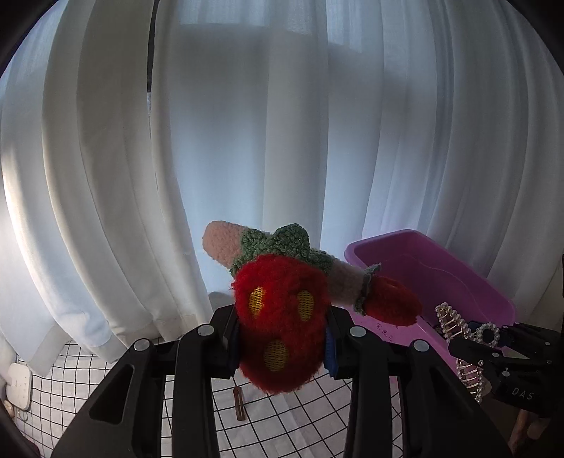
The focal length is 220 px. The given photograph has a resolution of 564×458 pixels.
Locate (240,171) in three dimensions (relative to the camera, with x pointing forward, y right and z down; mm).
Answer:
(318, -64, -98)

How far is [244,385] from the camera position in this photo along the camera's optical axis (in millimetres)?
324

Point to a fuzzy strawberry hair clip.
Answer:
[280, 327]

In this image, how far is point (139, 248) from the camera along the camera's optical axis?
279 mm

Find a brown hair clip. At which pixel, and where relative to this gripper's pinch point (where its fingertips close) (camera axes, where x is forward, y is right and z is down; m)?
(240, 403), offset (0.154, -0.071, 0.253)

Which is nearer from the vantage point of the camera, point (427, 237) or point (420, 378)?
point (420, 378)

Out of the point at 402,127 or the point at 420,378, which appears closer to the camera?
the point at 420,378

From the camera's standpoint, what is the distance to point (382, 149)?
39.1 cm

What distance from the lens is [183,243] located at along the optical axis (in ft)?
0.906

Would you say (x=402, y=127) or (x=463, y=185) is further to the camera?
(x=463, y=185)

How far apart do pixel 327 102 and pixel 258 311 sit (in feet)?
0.869

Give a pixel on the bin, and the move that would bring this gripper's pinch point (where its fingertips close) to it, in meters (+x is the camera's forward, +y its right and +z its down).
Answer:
[458, 267], offset (0.237, 0.399, 0.036)

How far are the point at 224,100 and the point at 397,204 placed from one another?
425 millimetres

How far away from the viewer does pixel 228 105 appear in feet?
0.859

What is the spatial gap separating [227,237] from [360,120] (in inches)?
12.17

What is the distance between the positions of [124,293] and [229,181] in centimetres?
26.4

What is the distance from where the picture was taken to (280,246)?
11.4cm

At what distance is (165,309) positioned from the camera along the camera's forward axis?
1.143 ft

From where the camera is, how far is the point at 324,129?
25.2 centimetres

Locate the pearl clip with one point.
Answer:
(458, 327)

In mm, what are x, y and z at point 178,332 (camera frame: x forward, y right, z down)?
(393, -222, 207)
